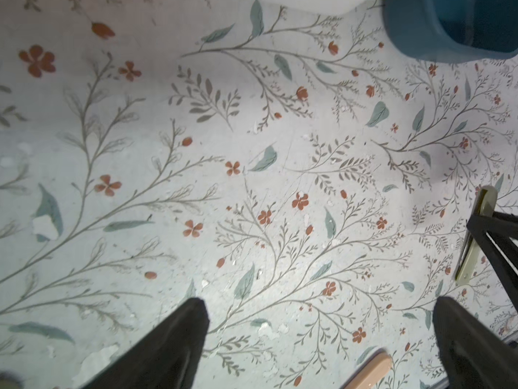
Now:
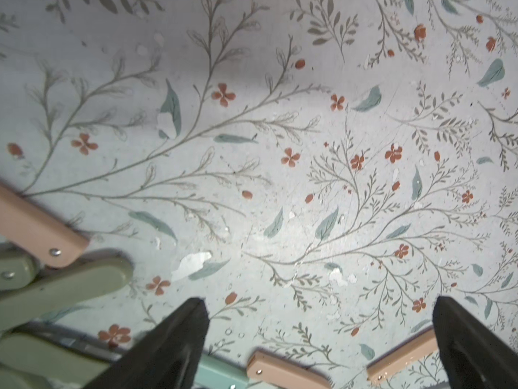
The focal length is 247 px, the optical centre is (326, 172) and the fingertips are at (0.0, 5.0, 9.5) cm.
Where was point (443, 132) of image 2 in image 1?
[345, 172]
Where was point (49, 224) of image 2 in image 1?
out of view
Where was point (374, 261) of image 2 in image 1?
[303, 305]
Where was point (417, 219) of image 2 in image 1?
[338, 255]
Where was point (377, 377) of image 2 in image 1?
out of view
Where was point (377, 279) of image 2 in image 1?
[309, 322]
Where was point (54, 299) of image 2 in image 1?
out of view
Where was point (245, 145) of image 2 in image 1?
[141, 227]
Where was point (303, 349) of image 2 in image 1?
out of view
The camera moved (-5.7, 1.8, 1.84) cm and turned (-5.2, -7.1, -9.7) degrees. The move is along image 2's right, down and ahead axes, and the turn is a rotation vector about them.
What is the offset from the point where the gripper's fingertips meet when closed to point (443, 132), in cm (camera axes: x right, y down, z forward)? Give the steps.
Match in image 1: (345, 172)
Lens distortion: small
Corrected for the turn = (345, 172) rotated by (5.2, 7.1, 9.7) degrees = (378, 155)
Shift in x = 378 − 443 = -65 px
Pixels from centre = 378 − 326 = 52 px
Depth = (focal length × move right − pixels from centre × move ahead) / shift = (247 × (-5.7) − 52 × 1.84) / (-65) = (-1407.9 − 95.68) / (-65) = -1503.58 / (-65) = 23.1 cm
Right of the camera ≈ 11.1 cm
Down from the camera ≈ -3.5 cm
Offset = (right, down, depth) − fingertips = (11.1, -3.5, 23.1) − (0.0, 5.0, 9.5) = (11.1, -8.5, 13.6) cm
Between the fingers? no
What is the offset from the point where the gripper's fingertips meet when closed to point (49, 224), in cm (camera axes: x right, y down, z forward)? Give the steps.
Match in image 1: out of view, so can't triangulate
Depth by eye ≈ 15.2 cm
Right of the camera ≈ -17.1 cm
Down from the camera ≈ 3.0 cm
Offset = (right, down, depth) − fingertips = (-17.1, 3.0, 15.2) − (0.0, 5.0, 9.5) = (-17.1, -2.0, 5.7) cm
Between the fingers? no
